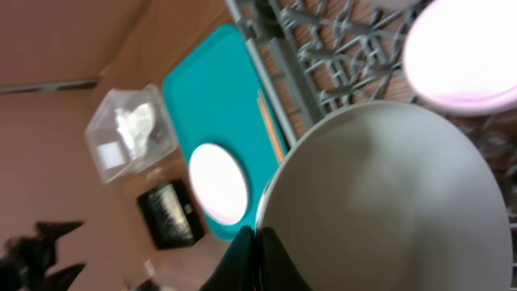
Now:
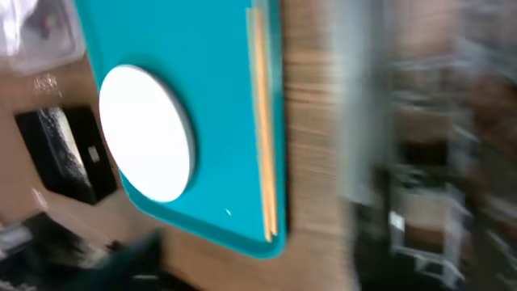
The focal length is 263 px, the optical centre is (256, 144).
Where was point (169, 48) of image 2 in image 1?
[224, 129]
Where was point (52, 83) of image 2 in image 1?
[157, 171]
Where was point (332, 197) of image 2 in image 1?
hidden
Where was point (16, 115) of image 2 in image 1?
[136, 200]
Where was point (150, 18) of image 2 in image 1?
[212, 116]
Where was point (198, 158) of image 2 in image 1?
[251, 187]
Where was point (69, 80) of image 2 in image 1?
[168, 166]
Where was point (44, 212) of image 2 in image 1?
[149, 279]
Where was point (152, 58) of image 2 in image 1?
[216, 137]
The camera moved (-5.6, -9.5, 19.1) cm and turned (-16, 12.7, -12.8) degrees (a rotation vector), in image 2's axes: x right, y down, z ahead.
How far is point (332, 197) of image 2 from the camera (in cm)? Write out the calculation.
Match in image 1: hidden, so can't triangulate
Depth ≈ 24.4 cm
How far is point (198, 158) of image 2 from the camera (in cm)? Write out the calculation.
Match in image 1: (251, 187)
Lens distortion: small
With the camera's turn undone = (251, 187) rotated by (16, -12.7, 12.8) degrees = (190, 105)
Disparity in y = 105 - 158 = -53 px
Pixels from centre = 105 - 144 = -39 px
Depth = (focal length * move down - pixels from centre * move ahead) / disparity = (263 * (-9.5) - (-39) * 19.1) / (-53) = (-2498.5 - (-744.9)) / (-53) = -1753.6 / (-53) = 33.1 cm
